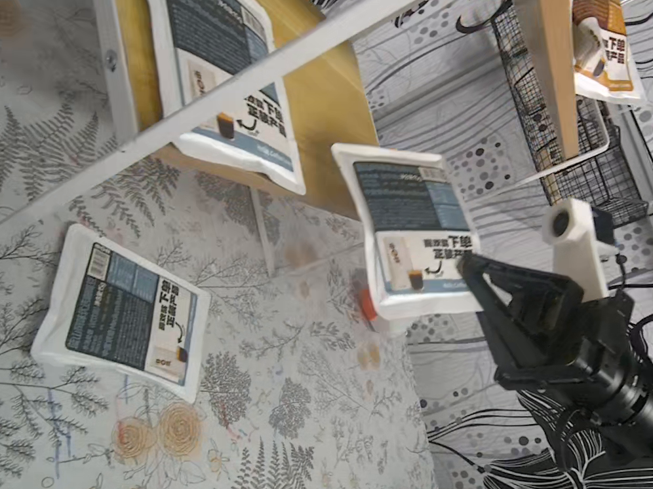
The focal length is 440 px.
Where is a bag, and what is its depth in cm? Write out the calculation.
Position in the image: (418, 234)
Edge pixels: (393, 150), (436, 312)
Apparent size = sqrt((436 - 393)^2 + (312 - 150)^2) = 168 px
Physical size ≈ 12.0 cm
Depth = focal length * physical size / apparent size = 440 * 12.0 / 168 = 31.4 cm
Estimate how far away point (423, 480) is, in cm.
71.2
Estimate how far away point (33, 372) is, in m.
0.27
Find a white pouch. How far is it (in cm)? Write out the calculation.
Position in the image: (126, 318)
Edge pixels: (53, 290), (204, 337)
Apparent size = sqrt((204 - 53)^2 + (337 - 290)^2) = 158 px
Physical size ≈ 11.9 cm
Depth = focal length * physical size / apparent size = 440 * 11.9 / 158 = 33.1 cm
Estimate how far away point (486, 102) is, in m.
0.87
